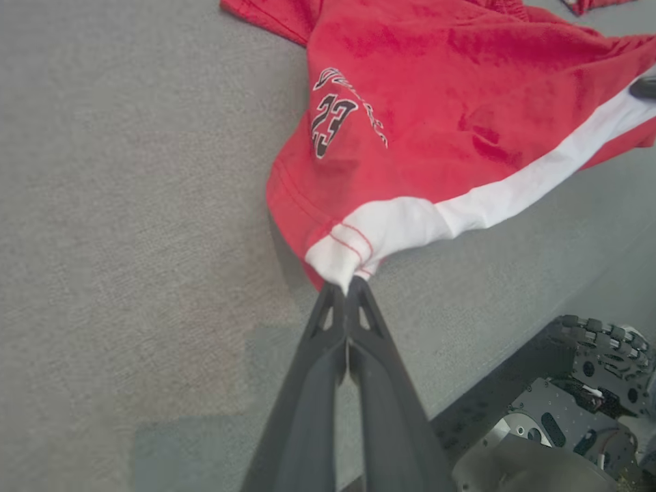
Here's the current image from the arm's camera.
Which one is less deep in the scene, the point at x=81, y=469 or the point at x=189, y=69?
the point at x=81, y=469
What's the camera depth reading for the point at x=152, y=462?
0.186 metres
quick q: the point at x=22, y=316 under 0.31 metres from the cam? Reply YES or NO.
YES
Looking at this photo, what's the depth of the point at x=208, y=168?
0.231 metres
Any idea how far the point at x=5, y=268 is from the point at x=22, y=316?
0.028 metres
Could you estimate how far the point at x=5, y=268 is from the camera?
0.189 metres
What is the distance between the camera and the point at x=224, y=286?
0.216 metres
